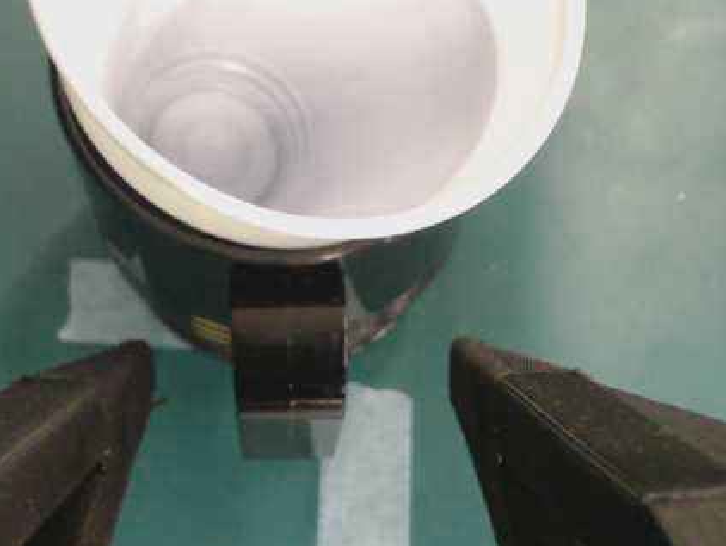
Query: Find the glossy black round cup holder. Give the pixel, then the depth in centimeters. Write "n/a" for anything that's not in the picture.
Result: (293, 307), 16.2cm
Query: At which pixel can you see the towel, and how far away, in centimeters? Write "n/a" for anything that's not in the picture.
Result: n/a
